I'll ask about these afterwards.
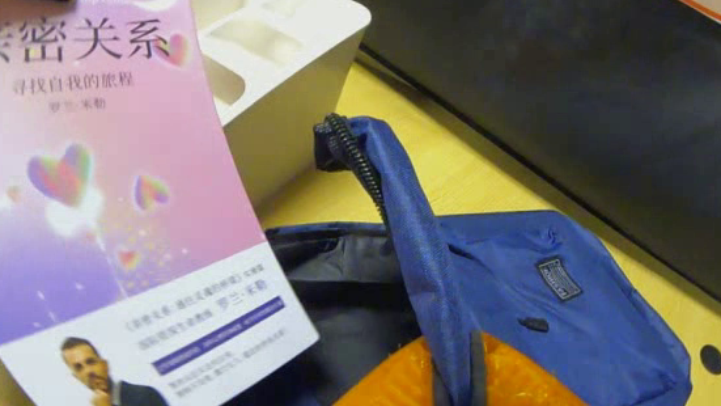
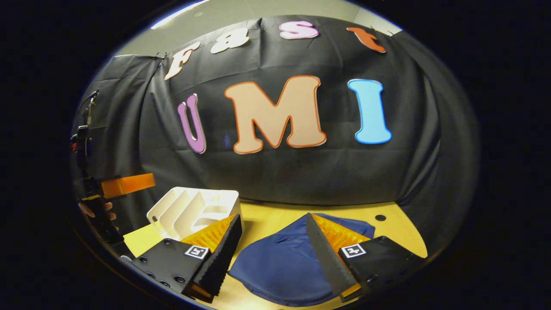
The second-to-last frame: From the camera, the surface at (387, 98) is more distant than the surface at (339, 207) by 18 centimeters.
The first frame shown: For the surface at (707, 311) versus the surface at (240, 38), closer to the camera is the surface at (240, 38).
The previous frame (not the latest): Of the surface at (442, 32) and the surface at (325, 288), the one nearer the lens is the surface at (325, 288).
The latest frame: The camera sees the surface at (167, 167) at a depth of 65 centimeters.
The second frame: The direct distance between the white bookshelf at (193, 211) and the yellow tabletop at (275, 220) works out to 34 centimeters.
